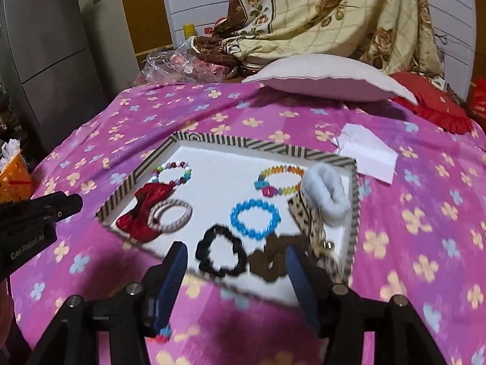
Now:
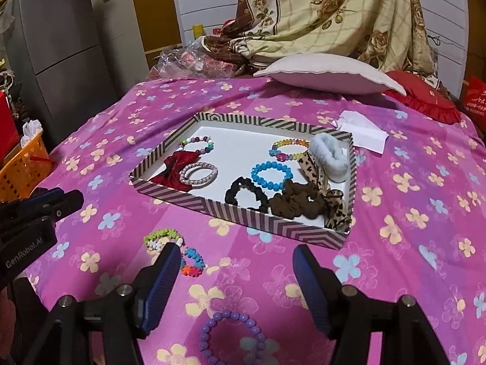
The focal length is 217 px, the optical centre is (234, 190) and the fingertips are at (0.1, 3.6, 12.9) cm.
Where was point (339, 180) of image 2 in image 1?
[337, 225]
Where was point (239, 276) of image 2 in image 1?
[209, 348]
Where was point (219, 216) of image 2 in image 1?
[189, 273]
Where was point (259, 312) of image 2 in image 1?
out of view
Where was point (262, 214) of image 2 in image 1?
[236, 281]
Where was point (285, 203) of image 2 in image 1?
[267, 264]
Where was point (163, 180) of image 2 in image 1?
[129, 223]
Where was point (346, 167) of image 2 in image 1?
[346, 212]
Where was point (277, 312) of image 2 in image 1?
out of view
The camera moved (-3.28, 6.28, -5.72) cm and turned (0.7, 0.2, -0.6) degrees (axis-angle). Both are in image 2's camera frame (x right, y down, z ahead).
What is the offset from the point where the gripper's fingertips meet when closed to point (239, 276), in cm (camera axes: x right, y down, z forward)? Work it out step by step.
Match in image 1: (209, 348)
Lens distortion: too large to triangulate
Depth ≈ 22.7 cm
Right of the camera ≈ 0.6 cm
Down from the camera ≈ 9.5 cm
From the fingertips = (right, down, depth) − fingertips = (0.6, 9.5, 22.7) − (0.1, 3.6, 12.9) = (0.5, 5.9, 9.8) cm
Between the fingers? no
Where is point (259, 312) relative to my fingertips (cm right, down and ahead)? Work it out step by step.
Match in image 1: out of view, so can't triangulate
Depth ≈ 19.6 cm
Right of the camera ≈ 2.6 cm
Down from the camera ≈ 12.4 cm
From the fingertips = (right, down, depth) − fingertips = (2.6, 12.4, 19.6) − (0.1, 3.6, 12.9) = (2.5, 8.8, 6.7) cm
Between the fingers? no
